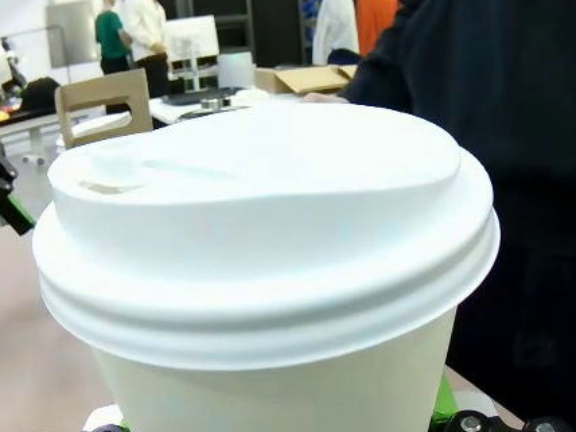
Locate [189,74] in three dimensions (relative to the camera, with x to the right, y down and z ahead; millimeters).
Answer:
(-1033, -1495, 4973)

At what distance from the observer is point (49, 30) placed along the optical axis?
516.3 centimetres

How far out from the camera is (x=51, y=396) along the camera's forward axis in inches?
13.75

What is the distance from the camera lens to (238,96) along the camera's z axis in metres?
1.74

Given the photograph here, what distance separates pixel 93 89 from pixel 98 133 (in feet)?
0.15

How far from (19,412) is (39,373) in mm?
50

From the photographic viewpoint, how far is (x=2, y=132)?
1.57 metres

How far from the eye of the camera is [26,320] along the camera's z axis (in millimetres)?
457

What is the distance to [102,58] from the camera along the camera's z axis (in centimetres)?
427.7

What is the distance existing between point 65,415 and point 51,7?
6077 millimetres

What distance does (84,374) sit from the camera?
0.38m

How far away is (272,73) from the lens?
176.1 centimetres

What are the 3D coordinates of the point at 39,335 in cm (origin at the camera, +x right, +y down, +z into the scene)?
(-24.3, 11.7, 43.0)

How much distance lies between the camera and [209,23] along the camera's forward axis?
4.80 m

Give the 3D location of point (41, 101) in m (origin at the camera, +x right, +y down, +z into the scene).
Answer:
(-1.000, -0.474, 1.792)
